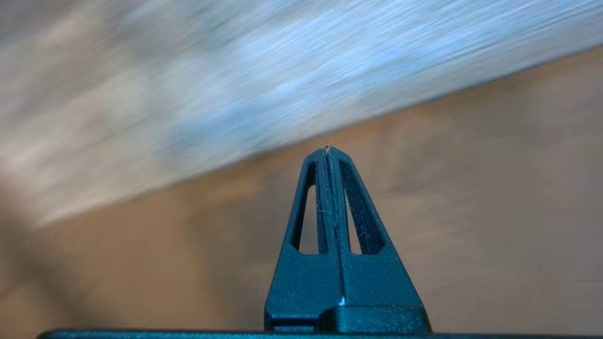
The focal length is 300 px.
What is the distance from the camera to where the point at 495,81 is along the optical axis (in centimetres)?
25.5

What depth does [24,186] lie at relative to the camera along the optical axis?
40.9cm

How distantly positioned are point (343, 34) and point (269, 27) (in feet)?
0.213

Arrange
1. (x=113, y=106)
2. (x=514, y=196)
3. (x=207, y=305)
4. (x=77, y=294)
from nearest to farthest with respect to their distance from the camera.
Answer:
(x=514, y=196) < (x=113, y=106) < (x=207, y=305) < (x=77, y=294)

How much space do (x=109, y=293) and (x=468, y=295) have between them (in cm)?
53.4

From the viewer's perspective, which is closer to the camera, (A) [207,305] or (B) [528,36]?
(B) [528,36]

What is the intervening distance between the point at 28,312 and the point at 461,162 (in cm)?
76.3

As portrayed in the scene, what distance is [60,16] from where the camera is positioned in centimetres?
29.3

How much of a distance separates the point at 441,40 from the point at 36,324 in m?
0.805

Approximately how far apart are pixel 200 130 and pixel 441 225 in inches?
10.90

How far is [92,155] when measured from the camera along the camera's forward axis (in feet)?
1.182

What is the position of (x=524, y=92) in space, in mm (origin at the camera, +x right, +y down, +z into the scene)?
(188, -68, 255)

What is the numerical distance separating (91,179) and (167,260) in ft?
0.484

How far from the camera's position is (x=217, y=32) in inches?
10.76

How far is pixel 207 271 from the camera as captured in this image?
1.404 ft

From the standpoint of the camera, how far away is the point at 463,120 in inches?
10.82

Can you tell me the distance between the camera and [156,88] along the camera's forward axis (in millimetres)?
308

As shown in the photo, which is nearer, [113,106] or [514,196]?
[514,196]

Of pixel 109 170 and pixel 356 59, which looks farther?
pixel 109 170

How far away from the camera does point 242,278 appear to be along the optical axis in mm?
421

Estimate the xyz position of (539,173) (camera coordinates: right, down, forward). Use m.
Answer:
(0.222, 0.001, 0.282)

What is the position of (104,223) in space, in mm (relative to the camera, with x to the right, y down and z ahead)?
(-279, 71, 422)

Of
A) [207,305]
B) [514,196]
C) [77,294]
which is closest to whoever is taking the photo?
[514,196]
